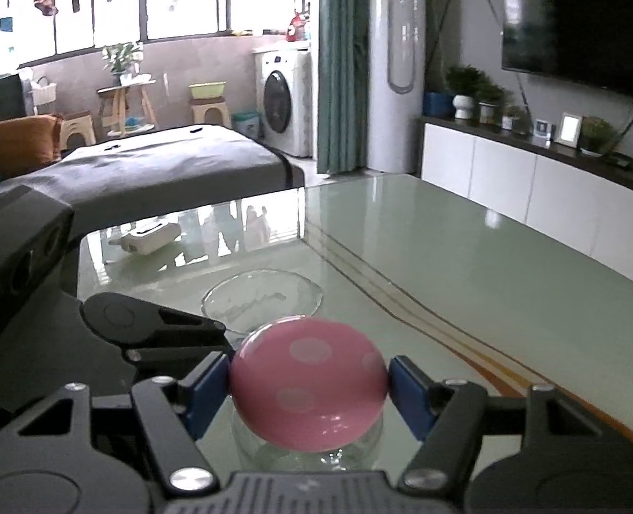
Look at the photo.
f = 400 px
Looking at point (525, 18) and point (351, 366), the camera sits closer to point (351, 366).
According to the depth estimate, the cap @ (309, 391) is 0.116 meters from the camera.
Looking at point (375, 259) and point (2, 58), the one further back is point (2, 58).
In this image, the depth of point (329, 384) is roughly 0.118 meters.
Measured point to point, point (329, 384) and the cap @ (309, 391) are 0.007 meters apart.
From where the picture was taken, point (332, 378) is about 0.119 meters away.
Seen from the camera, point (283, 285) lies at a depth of 0.475 meters.
